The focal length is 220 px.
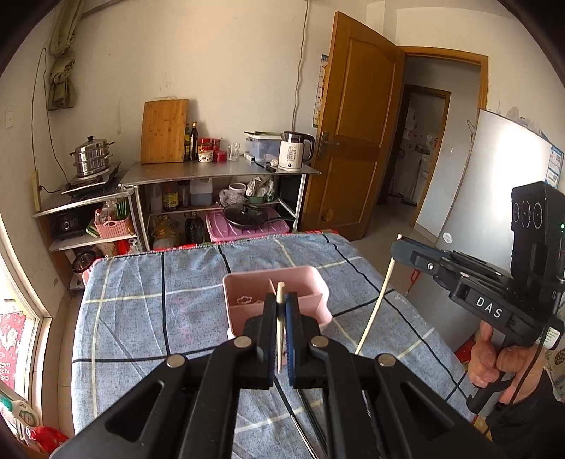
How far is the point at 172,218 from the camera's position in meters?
1.443

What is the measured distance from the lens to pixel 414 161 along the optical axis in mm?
3115

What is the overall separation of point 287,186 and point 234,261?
1.179 meters

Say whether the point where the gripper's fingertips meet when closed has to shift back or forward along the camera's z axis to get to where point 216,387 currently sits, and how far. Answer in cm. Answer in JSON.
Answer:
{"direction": "back", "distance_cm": 7.5}

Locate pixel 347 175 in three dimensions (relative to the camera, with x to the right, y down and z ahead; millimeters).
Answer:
(532, -523, 1584)

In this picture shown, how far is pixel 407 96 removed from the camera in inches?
87.80

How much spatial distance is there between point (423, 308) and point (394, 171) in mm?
2785

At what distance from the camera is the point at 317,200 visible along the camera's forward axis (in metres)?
1.603

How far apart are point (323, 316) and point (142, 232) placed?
1.151m

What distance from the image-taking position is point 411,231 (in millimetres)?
2527

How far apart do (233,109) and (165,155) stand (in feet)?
1.845

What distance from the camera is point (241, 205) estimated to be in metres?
1.475

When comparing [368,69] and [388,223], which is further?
[388,223]

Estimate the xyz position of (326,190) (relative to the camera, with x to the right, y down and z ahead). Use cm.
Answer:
(35.1, -39.0, 158.0)

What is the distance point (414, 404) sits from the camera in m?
0.049

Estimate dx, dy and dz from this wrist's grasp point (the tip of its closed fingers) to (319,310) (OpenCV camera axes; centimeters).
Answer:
(6.3, 7.3, 19.9)

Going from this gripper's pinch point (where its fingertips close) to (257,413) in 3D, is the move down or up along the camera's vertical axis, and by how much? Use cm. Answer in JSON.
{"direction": "down", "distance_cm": 22.0}

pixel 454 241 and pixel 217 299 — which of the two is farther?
pixel 454 241

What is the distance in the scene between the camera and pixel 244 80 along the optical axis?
119.3cm

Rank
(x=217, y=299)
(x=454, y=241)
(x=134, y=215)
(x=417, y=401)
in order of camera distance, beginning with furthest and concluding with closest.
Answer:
(x=134, y=215) > (x=454, y=241) > (x=217, y=299) > (x=417, y=401)

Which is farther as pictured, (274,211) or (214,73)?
(274,211)

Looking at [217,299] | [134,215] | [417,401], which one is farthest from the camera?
[134,215]

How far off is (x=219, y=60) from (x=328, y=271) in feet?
4.873

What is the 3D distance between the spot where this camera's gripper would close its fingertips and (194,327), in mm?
304

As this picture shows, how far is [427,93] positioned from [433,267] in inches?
130.39

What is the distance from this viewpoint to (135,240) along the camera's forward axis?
3.792 feet

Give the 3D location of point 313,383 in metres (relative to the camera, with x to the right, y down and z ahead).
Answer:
(0.013, 0.052, 0.068)
